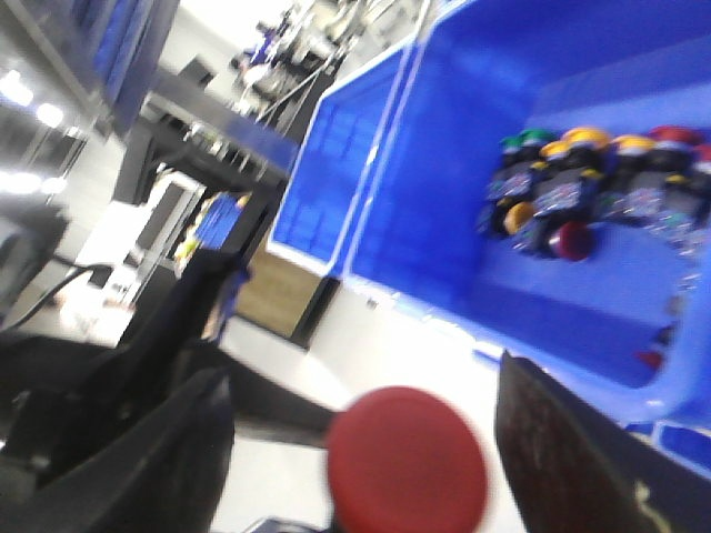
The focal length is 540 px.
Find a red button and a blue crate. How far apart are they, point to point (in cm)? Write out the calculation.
Red button: at (406, 461), depth ~ 13.0 cm
Blue crate: at (507, 66), depth ~ 65.9 cm
Offset across the image ~ 32.3 cm
Depth offset = 65.9 - 13.0 = 52.9 cm
Distance = sqrt(offset across the image**2 + depth offset**2) = sqrt(32.3**2 + 52.9**2) = 62.0 cm
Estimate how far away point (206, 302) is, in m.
0.197
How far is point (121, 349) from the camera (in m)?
0.190
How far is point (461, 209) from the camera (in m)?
0.658
